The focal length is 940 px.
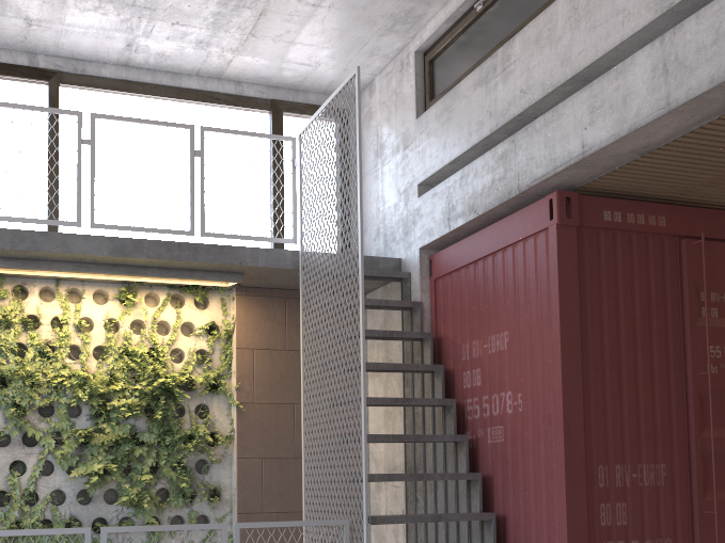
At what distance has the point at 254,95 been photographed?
9.35m

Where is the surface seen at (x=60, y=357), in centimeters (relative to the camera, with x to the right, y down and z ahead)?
(-264, 75, 807)

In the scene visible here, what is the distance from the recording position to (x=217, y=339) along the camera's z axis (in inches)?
341

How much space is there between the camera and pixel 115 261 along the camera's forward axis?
7.65 metres

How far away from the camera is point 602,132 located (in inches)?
231

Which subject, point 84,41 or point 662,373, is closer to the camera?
point 662,373

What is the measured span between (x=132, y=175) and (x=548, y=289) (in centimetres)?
419

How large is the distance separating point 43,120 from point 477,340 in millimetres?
4360

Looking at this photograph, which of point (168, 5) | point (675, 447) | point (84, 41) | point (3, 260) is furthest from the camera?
point (84, 41)

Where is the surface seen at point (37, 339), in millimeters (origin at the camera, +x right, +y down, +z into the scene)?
(-2822, 589, 8062)

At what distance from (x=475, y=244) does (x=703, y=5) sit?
2551 millimetres

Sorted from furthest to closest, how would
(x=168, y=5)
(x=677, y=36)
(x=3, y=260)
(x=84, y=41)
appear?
1. (x=84, y=41)
2. (x=168, y=5)
3. (x=3, y=260)
4. (x=677, y=36)

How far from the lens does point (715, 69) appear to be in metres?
5.01

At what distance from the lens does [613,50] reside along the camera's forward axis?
588 cm

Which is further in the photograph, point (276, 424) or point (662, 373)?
point (276, 424)

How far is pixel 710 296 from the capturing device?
268 inches

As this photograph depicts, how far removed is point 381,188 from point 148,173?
7.09ft

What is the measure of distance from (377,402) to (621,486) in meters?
1.90

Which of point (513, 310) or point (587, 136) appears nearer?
point (587, 136)

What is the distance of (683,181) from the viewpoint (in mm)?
6536

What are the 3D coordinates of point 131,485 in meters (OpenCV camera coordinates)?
(-2.03, 1.88, 8.01)

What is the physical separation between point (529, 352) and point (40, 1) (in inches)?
187

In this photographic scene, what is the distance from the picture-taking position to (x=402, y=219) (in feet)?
27.9
